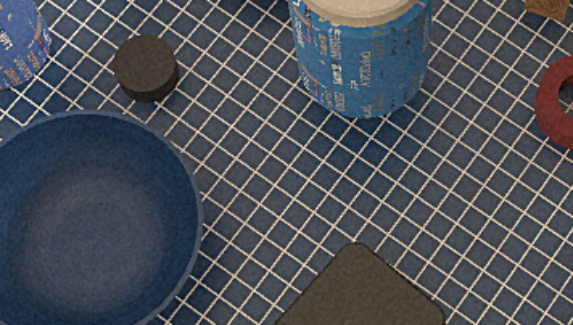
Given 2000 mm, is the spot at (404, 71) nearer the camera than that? yes
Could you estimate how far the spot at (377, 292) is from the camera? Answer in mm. That's 710 mm.
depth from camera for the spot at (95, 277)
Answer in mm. About 730 mm.
